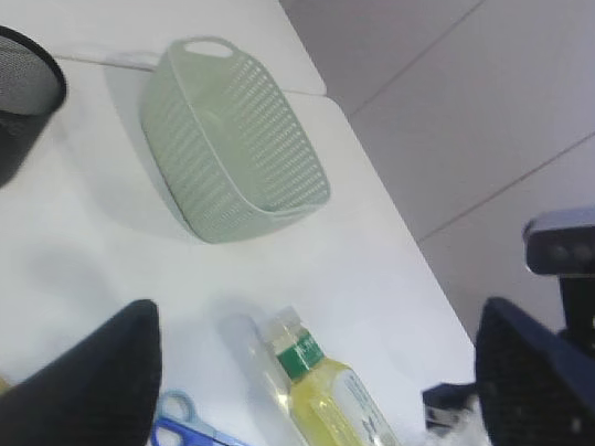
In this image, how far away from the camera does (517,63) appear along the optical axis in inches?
44.89

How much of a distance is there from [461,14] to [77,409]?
4.199 feet

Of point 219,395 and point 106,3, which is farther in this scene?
point 106,3

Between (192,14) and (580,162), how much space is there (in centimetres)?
83.2

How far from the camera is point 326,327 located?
62.5 centimetres

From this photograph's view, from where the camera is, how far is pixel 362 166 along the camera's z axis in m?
0.874

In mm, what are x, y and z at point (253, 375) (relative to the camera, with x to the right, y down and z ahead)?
(-41, 144, 523)

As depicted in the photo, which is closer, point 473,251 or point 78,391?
point 78,391

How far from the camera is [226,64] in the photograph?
0.630 metres

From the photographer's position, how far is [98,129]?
54.5cm

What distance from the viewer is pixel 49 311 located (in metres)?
0.424

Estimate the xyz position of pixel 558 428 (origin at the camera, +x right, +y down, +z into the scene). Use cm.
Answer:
(4.1, 3.2, 8.6)

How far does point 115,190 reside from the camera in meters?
0.522

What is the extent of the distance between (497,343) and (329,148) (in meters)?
0.735

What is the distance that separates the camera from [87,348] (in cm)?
9.7

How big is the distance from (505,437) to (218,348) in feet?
1.399

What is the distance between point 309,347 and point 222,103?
320 millimetres

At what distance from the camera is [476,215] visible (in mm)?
1308

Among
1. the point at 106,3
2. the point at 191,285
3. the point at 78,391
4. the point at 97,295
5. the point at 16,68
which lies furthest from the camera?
the point at 106,3

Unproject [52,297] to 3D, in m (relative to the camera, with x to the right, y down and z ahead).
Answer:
(-0.189, 0.057, 0.432)

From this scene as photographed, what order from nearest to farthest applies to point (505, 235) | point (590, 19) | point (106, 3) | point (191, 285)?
1. point (191, 285)
2. point (106, 3)
3. point (590, 19)
4. point (505, 235)

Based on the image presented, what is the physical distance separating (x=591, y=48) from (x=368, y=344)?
781mm

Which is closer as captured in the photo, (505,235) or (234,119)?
(234,119)
